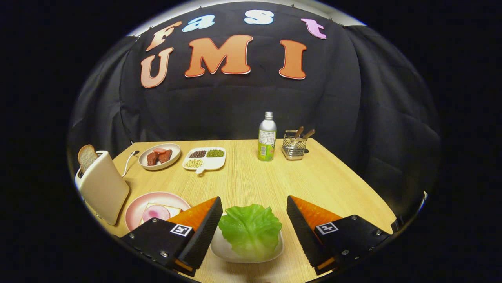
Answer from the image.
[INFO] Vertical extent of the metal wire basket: 111 mm.
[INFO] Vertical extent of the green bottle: 199 mm.
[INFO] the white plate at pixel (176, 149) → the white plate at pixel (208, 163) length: 214 mm.
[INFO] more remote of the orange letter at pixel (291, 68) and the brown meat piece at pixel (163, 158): The orange letter.
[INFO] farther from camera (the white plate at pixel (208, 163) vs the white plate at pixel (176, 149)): The white plate at pixel (176, 149).
